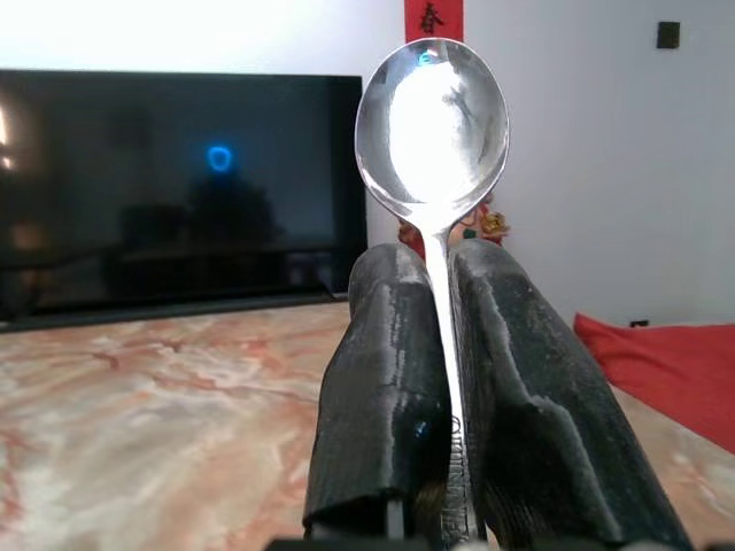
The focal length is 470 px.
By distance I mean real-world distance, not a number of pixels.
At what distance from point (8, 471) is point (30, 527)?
9.8 cm

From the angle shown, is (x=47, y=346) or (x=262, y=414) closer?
(x=262, y=414)

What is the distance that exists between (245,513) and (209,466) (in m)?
0.074

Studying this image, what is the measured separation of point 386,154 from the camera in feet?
0.389

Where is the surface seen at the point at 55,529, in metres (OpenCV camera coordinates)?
(-0.219, 0.182, 0.323)

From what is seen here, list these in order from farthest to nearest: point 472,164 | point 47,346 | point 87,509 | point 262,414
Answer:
1. point 47,346
2. point 262,414
3. point 87,509
4. point 472,164

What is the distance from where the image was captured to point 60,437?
1.459 ft

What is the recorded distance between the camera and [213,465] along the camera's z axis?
0.390m

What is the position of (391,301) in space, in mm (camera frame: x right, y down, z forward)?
(4, 5, 73)

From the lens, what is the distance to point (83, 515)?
0.335 m

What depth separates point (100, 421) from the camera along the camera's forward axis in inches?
18.67

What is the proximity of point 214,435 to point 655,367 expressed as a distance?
0.736 meters

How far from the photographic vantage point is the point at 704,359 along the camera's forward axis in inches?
31.36

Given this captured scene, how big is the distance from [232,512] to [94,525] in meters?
0.096

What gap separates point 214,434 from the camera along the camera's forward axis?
1.442 feet

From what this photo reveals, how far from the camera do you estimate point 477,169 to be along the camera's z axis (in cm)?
11.5

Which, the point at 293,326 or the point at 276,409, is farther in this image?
the point at 293,326

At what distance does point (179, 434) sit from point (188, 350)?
25.2 cm

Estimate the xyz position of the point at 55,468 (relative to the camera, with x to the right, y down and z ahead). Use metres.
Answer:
(-0.268, 0.171, 0.394)

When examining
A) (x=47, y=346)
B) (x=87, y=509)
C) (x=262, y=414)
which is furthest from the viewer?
(x=47, y=346)

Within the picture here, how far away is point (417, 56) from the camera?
4.64 inches

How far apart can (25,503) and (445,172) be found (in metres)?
0.420

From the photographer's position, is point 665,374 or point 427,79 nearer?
point 427,79
